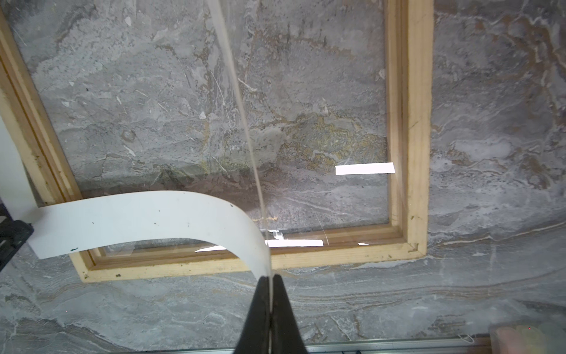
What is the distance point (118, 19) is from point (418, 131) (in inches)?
9.41

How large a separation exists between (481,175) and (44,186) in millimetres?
379

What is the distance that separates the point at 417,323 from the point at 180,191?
260 millimetres

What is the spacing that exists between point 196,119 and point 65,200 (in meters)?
0.162

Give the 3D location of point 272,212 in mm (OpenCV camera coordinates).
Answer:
(3, 34, 183)

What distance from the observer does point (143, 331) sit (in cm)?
25.1

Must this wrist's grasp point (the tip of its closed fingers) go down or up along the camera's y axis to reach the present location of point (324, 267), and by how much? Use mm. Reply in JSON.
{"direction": "down", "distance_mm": 36}

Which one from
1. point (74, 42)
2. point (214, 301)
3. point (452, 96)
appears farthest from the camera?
point (214, 301)

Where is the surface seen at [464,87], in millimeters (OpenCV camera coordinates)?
(138, -57, 139)

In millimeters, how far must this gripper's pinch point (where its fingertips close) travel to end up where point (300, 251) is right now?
82

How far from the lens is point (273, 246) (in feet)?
0.632

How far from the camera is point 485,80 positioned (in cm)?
13.7

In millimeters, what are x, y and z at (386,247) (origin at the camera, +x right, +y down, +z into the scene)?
(94, 55, 158)

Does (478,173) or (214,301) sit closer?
(478,173)

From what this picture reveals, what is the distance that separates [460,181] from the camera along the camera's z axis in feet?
0.514

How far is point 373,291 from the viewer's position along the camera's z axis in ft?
0.637

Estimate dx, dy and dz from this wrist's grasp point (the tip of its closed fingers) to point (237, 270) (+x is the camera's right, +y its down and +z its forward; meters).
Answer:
(-0.029, 0.033, 0.087)

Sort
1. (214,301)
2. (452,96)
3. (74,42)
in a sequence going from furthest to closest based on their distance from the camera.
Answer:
(214,301) → (74,42) → (452,96)

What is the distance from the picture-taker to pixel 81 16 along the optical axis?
15.8cm

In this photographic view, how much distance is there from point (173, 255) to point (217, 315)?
89 millimetres

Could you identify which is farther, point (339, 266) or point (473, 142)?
point (339, 266)

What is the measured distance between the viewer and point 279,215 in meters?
0.183

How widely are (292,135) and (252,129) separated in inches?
1.32

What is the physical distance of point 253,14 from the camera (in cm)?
14.3

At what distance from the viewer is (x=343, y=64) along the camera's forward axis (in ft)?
0.472

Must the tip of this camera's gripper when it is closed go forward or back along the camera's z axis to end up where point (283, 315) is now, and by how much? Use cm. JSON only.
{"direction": "back", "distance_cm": 2.6}

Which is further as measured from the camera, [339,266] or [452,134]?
[339,266]
